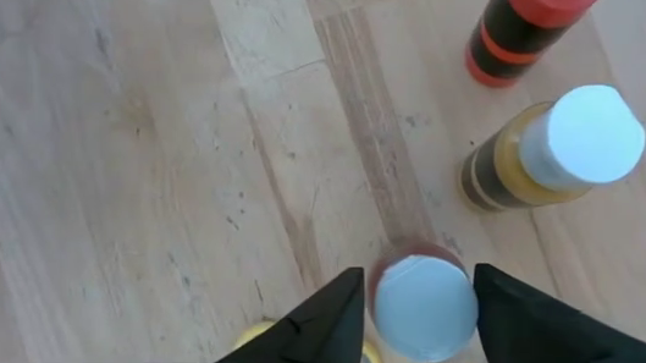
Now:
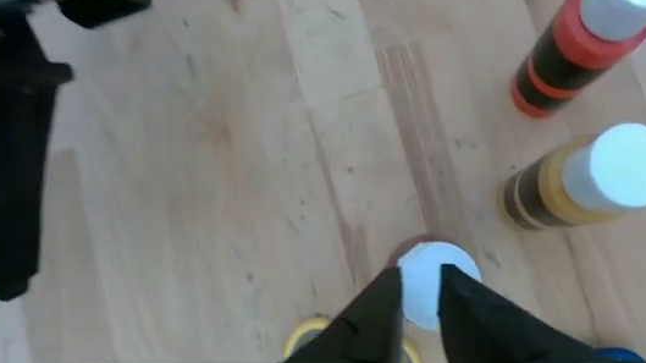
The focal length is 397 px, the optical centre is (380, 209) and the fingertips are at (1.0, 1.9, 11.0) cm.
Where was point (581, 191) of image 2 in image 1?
[540, 166]
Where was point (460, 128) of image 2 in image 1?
[413, 104]
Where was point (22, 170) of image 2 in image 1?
out of view
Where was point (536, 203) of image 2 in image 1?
[494, 183]
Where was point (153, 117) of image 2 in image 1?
[60, 105]
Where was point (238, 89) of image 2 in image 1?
[159, 69]
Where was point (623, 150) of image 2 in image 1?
[584, 115]
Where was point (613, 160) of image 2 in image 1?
[574, 127]
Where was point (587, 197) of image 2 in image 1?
[547, 173]
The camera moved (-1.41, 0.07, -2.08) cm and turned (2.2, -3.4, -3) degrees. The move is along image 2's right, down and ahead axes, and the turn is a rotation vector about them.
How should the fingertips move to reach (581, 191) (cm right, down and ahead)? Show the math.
In image 1: (540, 166)
Lens distortion: small
Corrected for the turn = (540, 166) rotated by (-2.2, 3.4, 3) degrees = (569, 190)
Shift in x = 569 − 581 = -12 px
Pixels from centre = 569 − 380 = 189 px
Depth = (focal length × move right − pixels from centre × move ahead) / shift = (397 × (-1.41) − 189 × (-2.08)) / (-12) = (-559.77 − (-393.12)) / (-12) = -166.65 / (-12) = 13.9 cm
Right of the camera = (x − centre x) × depth / focal length = (581 − 380) × 13.9 / 397 = 7.0 cm
Down from the camera = (y − centre y) × depth / focal length = (191 − 209) × 13.9 / 397 = -0.6 cm
From the fingertips = (right, down, depth) − fingertips = (7.0, -0.6, 13.9) − (1.0, 1.9, 11.0) = (6.0, -2.5, 2.9) cm
Would closing now pinch that exact spot? no
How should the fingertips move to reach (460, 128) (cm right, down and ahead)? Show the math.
In image 1: (413, 104)
Lens distortion: small
Corrected for the turn = (413, 104) rotated by (-2.2, 3.4, 3) degrees = (441, 122)
Shift in x = 441 − 460 = -19 px
Pixels from centre = 441 − 380 = 61 px
Depth = (focal length × move right − pixels from centre × move ahead) / shift = (397 × (-1.41) − 61 × (-2.08)) / (-19) = (-559.77 − (-126.88)) / (-19) = -432.89 / (-19) = 22.8 cm
Right of the camera = (x − centre x) × depth / focal length = (460 − 380) × 22.8 / 397 = 4.6 cm
Down from the camera = (y − centre y) × depth / focal length = (128 − 209) × 22.8 / 397 = -4.7 cm
From the fingertips = (right, down, depth) − fingertips = (4.6, -4.7, 22.8) − (1.0, 1.9, 11.0) = (3.6, -6.6, 11.8) cm
Would closing now pinch that exact spot? no
